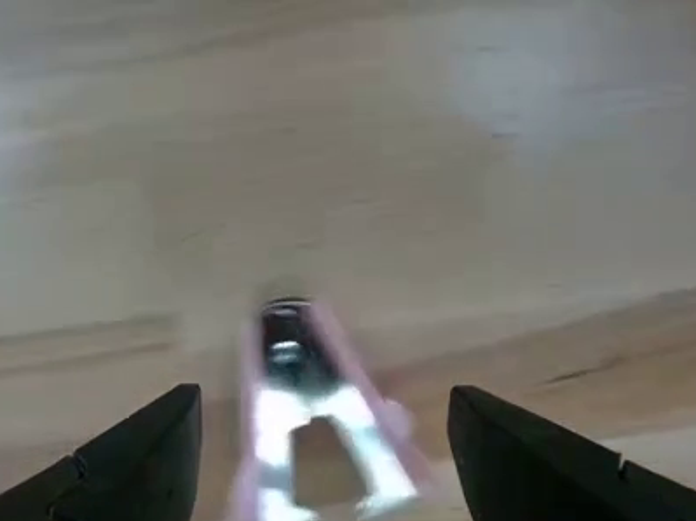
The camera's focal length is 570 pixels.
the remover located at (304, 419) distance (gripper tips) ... 3.3 cm
